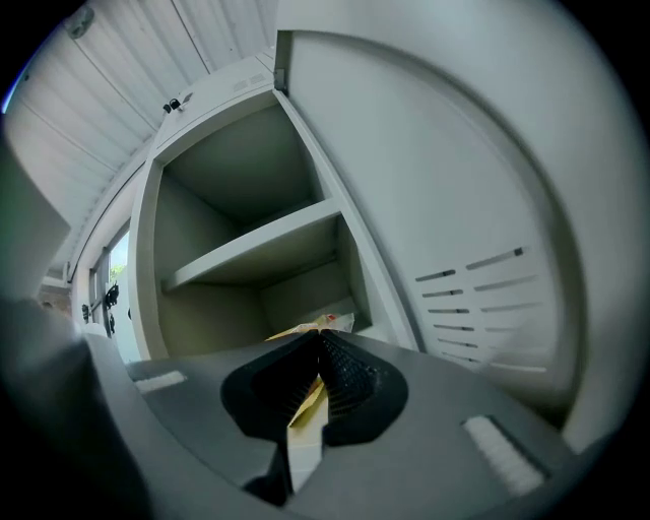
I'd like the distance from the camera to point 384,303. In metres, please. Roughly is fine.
0.10

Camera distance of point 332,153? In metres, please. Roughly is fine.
0.12

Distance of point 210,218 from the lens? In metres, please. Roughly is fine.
0.36

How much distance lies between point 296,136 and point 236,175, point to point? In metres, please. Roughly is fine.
0.17

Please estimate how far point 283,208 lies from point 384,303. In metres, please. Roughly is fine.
0.53

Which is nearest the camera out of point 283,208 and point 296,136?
point 296,136

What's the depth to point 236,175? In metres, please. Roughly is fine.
0.31

